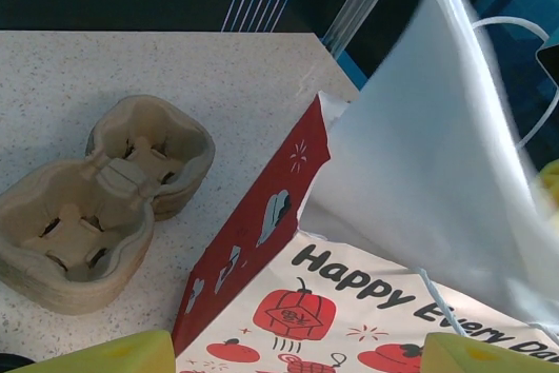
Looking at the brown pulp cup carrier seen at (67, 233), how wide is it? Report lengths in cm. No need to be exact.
10
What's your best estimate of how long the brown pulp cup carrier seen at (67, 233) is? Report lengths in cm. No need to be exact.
22
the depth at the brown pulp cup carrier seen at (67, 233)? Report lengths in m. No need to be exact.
0.34
